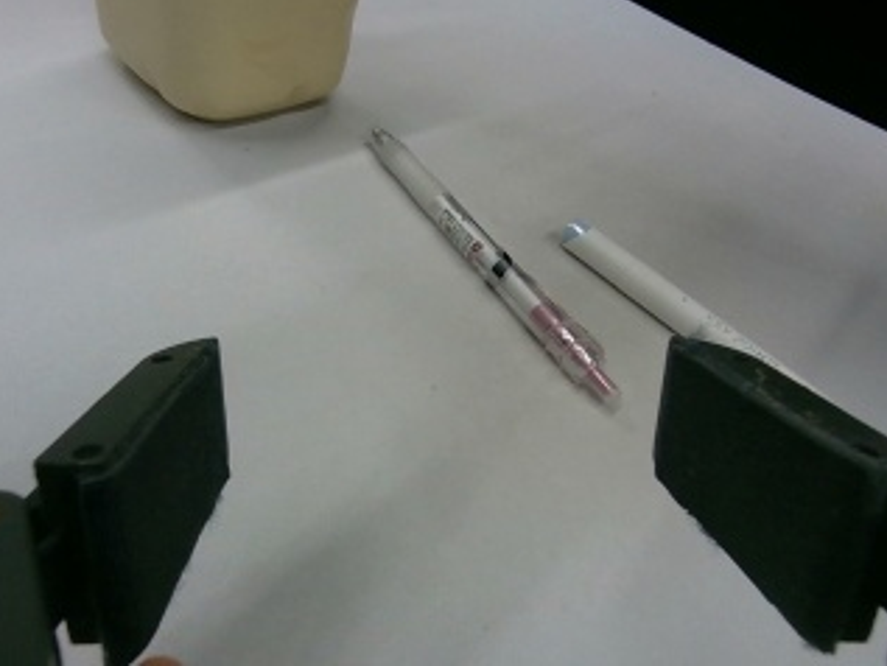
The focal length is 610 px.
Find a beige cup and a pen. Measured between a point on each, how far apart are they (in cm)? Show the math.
Beige cup: at (239, 54), depth ≈ 21.6 cm
Pen: at (577, 353), depth ≈ 19.2 cm
Difference across the image ≈ 15.5 cm
Depth difference = 21.6 − 19.2 = 2.4 cm
Total distance = √(difference across the image² + depth difference²) = √(15.5² + 2.4²) = 15.7 cm
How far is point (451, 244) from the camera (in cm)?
22.6
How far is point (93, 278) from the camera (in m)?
0.175
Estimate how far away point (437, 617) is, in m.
0.133
